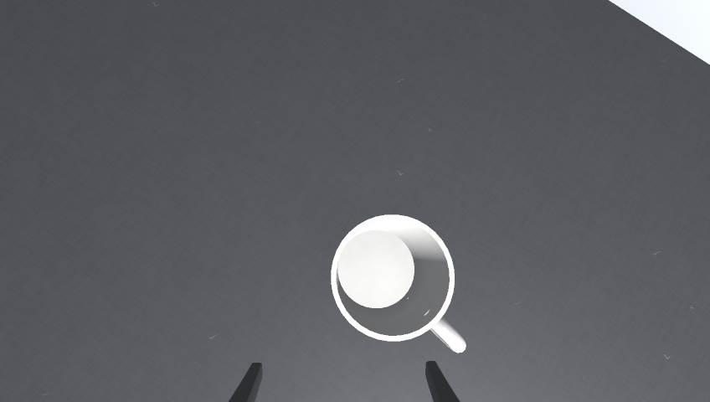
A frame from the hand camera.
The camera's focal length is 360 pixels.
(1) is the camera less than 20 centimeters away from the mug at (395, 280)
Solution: No
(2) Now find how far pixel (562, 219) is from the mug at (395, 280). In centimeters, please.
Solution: 15.9
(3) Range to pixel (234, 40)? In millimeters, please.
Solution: 331
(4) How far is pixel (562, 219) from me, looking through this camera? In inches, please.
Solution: 12.6
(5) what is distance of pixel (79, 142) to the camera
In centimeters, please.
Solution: 31.3
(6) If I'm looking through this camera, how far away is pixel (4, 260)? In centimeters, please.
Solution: 29.6
